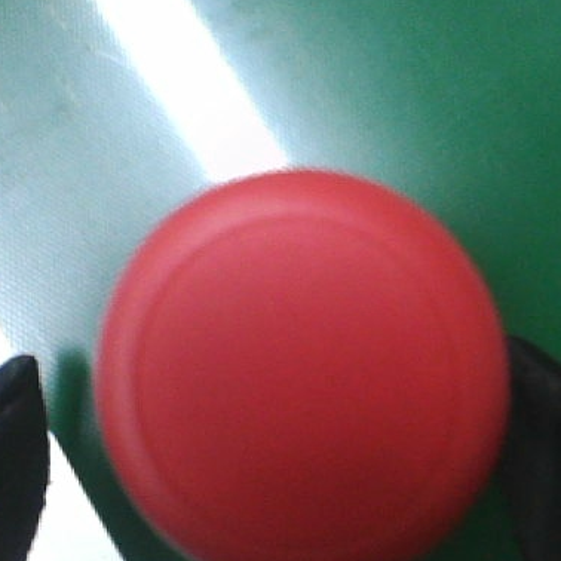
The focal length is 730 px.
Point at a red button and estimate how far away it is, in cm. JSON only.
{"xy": [302, 365], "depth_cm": 9.7}
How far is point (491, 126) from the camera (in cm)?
13.9
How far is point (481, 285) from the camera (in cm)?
10.5
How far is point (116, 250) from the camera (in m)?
0.141
